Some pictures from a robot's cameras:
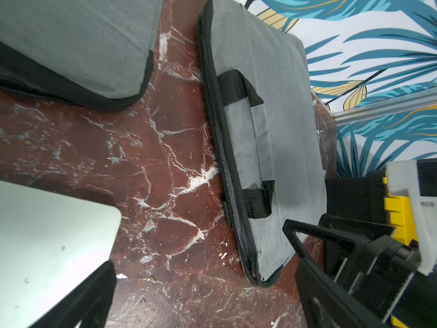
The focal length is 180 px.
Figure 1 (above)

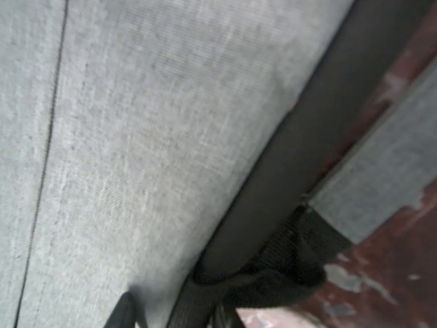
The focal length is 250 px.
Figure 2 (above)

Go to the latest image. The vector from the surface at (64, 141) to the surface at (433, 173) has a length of 117 millimeters.
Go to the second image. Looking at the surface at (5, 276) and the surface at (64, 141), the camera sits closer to the surface at (64, 141).
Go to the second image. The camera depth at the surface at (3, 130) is 96 millimeters.
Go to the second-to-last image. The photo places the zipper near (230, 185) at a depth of 248 millimeters.
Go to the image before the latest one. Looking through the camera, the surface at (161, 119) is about 214 millimeters away.
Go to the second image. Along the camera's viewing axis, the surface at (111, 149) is 83 millimeters out.
